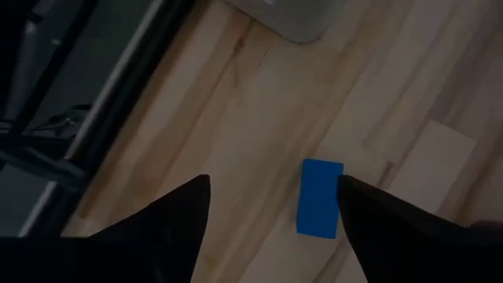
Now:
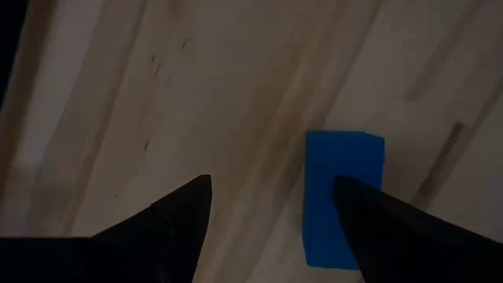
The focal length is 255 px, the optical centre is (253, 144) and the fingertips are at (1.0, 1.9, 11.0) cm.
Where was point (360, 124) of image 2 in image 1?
[335, 157]
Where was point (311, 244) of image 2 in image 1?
[300, 220]
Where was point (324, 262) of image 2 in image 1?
[307, 231]
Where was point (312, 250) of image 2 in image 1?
[300, 223]
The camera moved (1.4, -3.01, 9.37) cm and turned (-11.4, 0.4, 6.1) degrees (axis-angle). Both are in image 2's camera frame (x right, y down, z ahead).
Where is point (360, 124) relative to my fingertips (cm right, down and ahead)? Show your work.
Same point in image 1: (335, 157)
Lens distortion: small
Without the rotation = (335, 157) rotated by (11.4, -0.4, -6.1) degrees = (332, 97)
Parallax in x = 332 − 360 = -28 px
Pixels from centre = 332 − 253 = 79 px
Depth = (focal length × move right − pixels from centre × move ahead) / parallax = (255 × 1.4 − 79 × 9.37) / (-28) = (357 − 740.23) / (-28) = -383.23 / (-28) = 13.7 cm
Right of the camera = (x − centre x) × depth / focal length = (360 − 253) × 13.7 / 255 = 5.7 cm
Down from the camera = (y − centre y) × depth / focal length = (124 − 144) × 13.7 / 255 = -1.1 cm
From the fingertips = (right, down, depth) − fingertips = (5.7, -1.1, 13.7) − (1.0, 1.9, 11.0) = (4.7, -3.0, 2.7) cm
If I closed now, would that point be between the fingertips? no
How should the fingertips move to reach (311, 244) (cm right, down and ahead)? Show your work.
Same point in image 1: (300, 220)
Lens distortion: small
Without the rotation = (300, 220) rotated by (11.4, -0.4, -6.1) degrees = (301, 162)
Parallax in y = 162 − 244 = -82 px
Pixels from centre = 162 − 144 = 18 px
Depth = (focal length × move down − pixels from centre × move ahead) / parallax = (255 × (-3.01) − 18 × 9.37) / (-82) = (-767.55 − 168.66) / (-82) = -936.21 / (-82) = 11.4 cm
Right of the camera = (x − centre x) × depth / focal length = (311 − 253) × 11.4 / 255 = 2.6 cm
Down from the camera = (y − centre y) × depth / focal length = (244 − 144) × 11.4 / 255 = 4.5 cm
From the fingertips = (right, down, depth) − fingertips = (2.6, 4.5, 11.4) − (1.0, 1.9, 11.0) = (1.6, 2.6, 0.4) cm
If I closed now, would that point be between the fingertips? no
